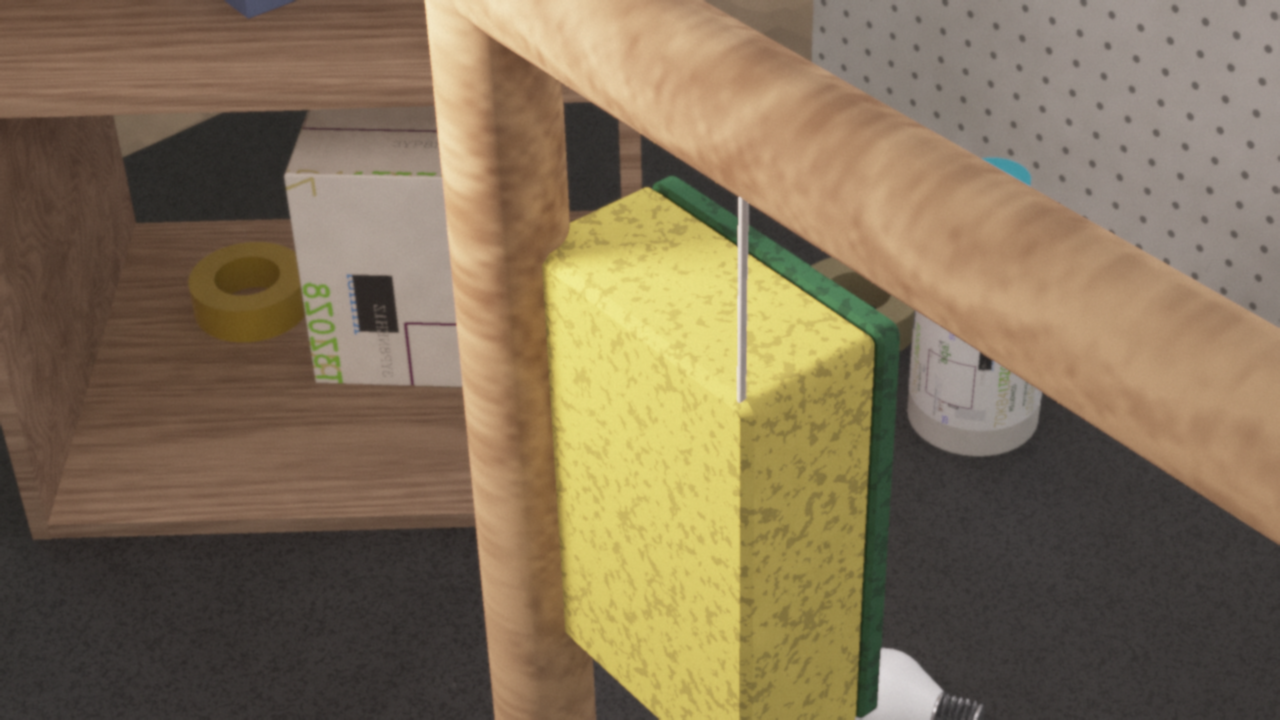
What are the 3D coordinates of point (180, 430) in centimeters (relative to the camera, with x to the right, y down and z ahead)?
(-21.1, 3.2, 98.3)

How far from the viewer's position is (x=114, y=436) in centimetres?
98.1

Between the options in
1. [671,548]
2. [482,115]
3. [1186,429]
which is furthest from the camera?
[671,548]

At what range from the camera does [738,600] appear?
0.432m

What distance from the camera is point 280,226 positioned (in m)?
1.108

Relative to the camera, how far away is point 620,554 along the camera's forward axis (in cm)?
46.7

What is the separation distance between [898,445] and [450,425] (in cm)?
20.5

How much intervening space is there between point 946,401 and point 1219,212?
474 mm

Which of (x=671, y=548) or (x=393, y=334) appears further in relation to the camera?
(x=393, y=334)

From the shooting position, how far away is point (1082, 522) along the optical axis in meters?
0.933

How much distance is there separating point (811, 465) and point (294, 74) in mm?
440

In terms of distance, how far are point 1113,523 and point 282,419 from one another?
0.377 meters

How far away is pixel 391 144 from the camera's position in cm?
95.0

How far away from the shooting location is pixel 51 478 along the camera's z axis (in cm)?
94.3

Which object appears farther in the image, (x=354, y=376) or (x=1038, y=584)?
(x=354, y=376)

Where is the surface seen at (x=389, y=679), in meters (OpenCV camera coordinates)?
(-0.102, 0.130, 0.871)

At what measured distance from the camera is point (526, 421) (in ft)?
1.523
